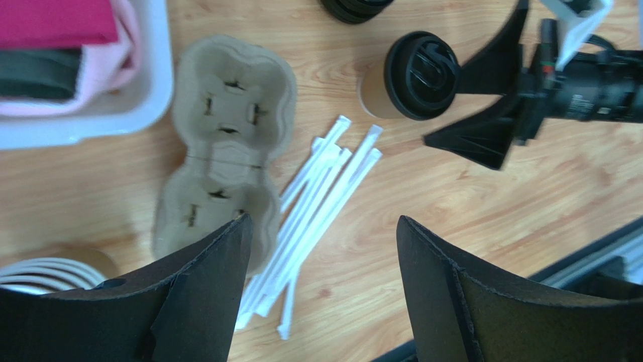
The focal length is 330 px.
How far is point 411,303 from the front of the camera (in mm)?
122

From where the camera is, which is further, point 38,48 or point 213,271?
point 38,48

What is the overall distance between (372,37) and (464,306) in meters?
0.399

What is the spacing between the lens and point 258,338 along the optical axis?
0.372m

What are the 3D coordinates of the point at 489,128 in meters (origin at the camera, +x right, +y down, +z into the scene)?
(0.150, -0.051, 0.298)

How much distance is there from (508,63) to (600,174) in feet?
1.470

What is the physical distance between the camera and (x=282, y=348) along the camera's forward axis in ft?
1.259

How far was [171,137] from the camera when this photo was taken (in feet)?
1.077

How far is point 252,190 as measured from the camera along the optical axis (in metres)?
0.306

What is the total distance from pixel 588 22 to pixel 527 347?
0.269m

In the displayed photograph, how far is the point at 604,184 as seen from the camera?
0.618m

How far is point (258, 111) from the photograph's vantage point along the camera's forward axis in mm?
314

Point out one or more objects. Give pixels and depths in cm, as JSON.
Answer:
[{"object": "pulp cup carrier", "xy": [226, 143], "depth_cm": 28.8}, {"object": "black lid", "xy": [420, 75], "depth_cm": 31.6}]

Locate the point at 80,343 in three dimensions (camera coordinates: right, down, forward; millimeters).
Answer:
(-38, 25, 50)

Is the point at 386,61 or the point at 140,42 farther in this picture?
the point at 386,61

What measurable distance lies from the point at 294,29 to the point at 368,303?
1.152ft

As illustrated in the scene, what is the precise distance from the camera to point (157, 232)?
266mm

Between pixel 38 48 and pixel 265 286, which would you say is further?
pixel 265 286
